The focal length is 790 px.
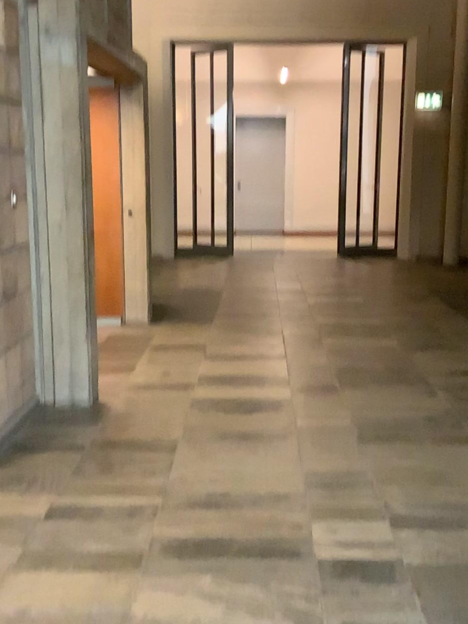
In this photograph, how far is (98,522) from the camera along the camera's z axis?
10.3 feet

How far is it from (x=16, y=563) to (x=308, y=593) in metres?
1.02

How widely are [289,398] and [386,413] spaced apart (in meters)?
0.60

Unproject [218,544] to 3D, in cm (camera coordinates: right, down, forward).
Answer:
(-6, 85, 293)

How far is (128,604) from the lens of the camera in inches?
100

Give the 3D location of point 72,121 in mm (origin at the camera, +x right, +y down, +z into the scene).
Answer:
(-907, -1069, 4476)

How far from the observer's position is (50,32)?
4.38 m

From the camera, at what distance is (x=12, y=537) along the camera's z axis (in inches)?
118

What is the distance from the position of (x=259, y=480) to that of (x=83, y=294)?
1.66m

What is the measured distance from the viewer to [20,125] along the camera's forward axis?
4221 mm

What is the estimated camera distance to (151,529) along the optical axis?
3057 mm

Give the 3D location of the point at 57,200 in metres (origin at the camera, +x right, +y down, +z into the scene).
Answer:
(-0.99, -0.63, 4.47)

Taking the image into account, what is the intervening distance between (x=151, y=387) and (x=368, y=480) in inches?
73.6

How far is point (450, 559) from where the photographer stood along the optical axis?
2.81 meters

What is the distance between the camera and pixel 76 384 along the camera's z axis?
459 cm

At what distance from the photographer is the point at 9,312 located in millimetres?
4071
